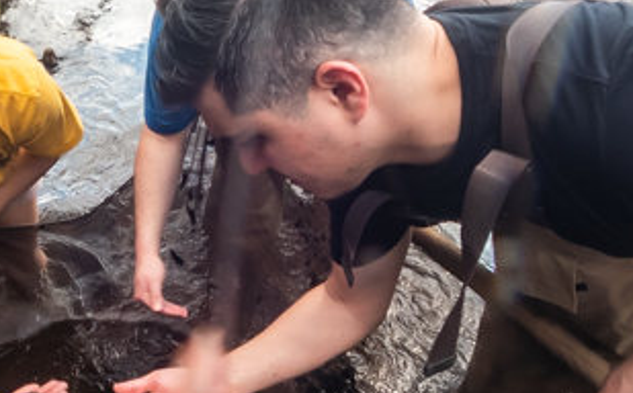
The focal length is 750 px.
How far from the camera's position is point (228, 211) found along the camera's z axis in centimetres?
335

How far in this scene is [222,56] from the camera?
1.53 m

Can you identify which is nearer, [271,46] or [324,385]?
[271,46]

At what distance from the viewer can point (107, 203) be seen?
3401 mm

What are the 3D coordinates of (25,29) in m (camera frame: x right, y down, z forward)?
(-3.41, -1.95, 8.46)

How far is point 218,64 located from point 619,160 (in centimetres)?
78

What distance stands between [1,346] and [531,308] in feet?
7.32

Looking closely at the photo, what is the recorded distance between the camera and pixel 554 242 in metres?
1.96

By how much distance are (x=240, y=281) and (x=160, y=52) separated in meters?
1.70

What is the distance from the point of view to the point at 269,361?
214 centimetres

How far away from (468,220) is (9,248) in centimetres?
234

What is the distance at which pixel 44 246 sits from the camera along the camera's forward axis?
11.4ft

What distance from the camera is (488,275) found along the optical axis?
2.33 metres

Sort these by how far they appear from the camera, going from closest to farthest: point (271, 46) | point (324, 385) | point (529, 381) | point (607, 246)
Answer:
1. point (271, 46)
2. point (607, 246)
3. point (529, 381)
4. point (324, 385)

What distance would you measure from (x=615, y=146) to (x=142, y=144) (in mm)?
1855

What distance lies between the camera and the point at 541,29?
5.15 ft

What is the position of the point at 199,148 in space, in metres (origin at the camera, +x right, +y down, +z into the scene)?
(-0.61, -0.24, 3.81)

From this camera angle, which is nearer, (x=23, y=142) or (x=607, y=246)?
(x=607, y=246)

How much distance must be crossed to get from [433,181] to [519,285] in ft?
1.83

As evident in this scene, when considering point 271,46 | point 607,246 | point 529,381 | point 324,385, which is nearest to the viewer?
point 271,46

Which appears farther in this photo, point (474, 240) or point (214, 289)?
point (214, 289)

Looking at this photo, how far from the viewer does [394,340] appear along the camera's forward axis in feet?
12.2

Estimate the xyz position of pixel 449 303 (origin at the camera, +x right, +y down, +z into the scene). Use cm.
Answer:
(68, 58, 410)
